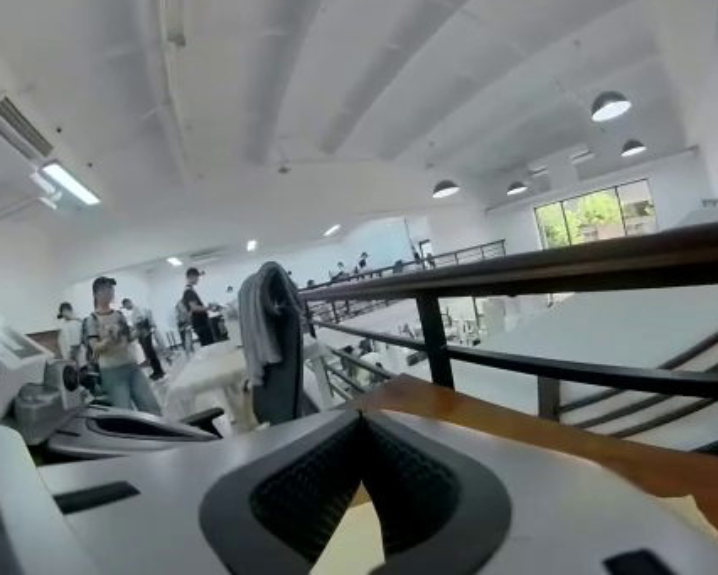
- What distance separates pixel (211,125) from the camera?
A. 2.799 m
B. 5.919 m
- A
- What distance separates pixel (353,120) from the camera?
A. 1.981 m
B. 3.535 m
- B
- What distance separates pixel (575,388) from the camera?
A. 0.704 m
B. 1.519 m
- B
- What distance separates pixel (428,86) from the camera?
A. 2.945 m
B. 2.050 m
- A
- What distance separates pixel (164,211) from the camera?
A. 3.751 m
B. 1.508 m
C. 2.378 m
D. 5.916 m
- A
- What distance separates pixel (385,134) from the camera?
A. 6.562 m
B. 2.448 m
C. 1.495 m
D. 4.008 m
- D
